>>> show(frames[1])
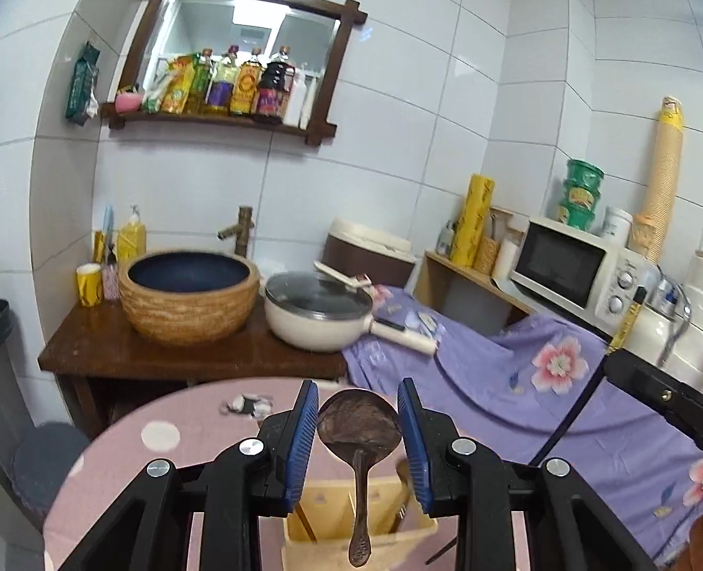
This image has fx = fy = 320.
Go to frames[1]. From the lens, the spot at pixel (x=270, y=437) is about 3 inches away.
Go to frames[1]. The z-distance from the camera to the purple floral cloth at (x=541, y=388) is 27 inches.
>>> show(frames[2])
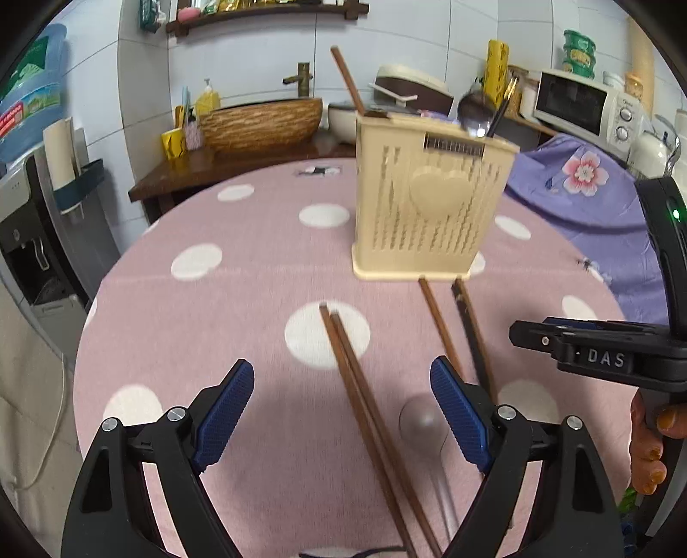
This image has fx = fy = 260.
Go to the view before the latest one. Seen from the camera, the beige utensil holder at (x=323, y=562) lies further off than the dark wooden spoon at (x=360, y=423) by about 4 inches.
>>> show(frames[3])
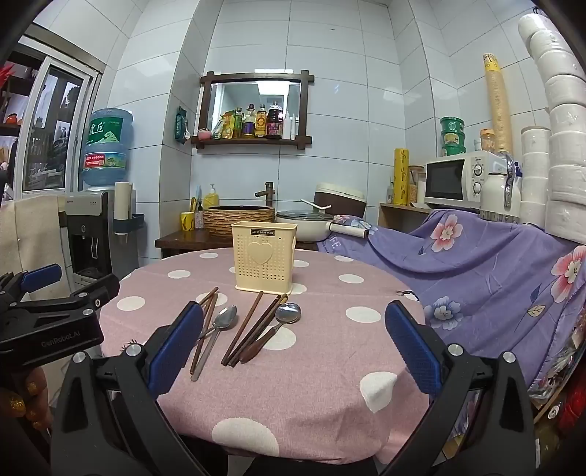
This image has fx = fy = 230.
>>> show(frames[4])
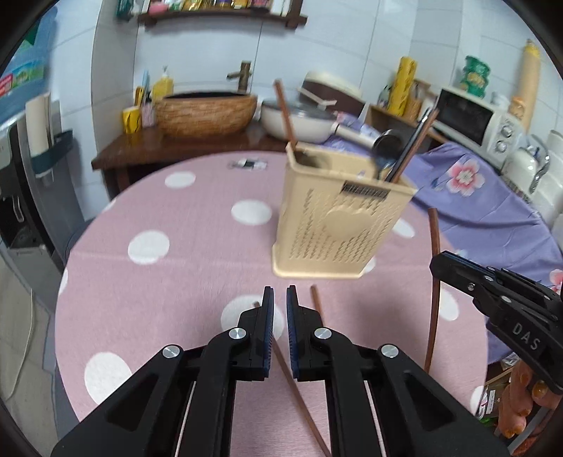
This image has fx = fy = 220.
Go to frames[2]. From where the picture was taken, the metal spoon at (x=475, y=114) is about 8 inches away.
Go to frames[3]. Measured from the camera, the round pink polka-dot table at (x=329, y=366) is 11 inches away.
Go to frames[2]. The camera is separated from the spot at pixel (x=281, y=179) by 19 inches.
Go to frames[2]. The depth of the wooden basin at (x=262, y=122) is 21 inches.
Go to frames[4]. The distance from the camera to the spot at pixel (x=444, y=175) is 25 inches.
